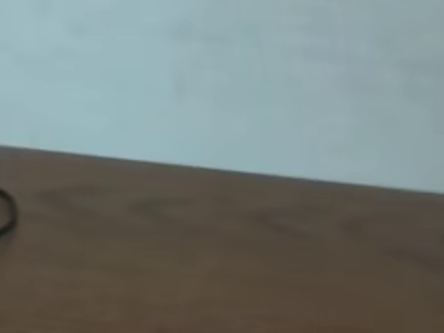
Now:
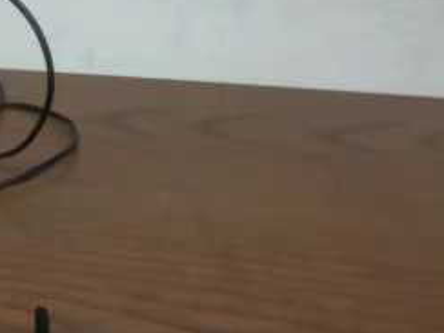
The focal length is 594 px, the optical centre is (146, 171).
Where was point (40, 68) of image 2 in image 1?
out of view
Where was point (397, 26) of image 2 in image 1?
[325, 118]
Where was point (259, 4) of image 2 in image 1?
[198, 91]
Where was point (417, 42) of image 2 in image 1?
[343, 133]
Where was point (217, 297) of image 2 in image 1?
out of view
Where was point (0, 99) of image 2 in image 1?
out of view
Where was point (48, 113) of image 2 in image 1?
out of view
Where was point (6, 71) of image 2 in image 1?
out of view
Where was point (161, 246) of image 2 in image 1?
[94, 328]
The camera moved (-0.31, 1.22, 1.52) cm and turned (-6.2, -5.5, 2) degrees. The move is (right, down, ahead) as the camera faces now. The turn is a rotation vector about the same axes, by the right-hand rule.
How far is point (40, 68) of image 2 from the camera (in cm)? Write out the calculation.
Same point in image 1: out of view, so can't triangulate
Depth ~ 61.1 cm
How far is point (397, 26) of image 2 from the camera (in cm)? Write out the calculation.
Same point in image 1: (325, 118)
Lens distortion: small
Corrected for the turn = (325, 118) rotated by (6.2, 5.5, -2) degrees = (390, 42)
Disparity in y = 42 - 26 = 16 px
Pixels from centre = 42 - 171 = -129 px
Depth = (focal length * move down - pixels from centre * move ahead) / disparity = (594 * 1.22 - (-129) * 1.52) / 16 = (724.68 - (-196.08)) / 16 = 920.76 / 16 = 57.5 cm
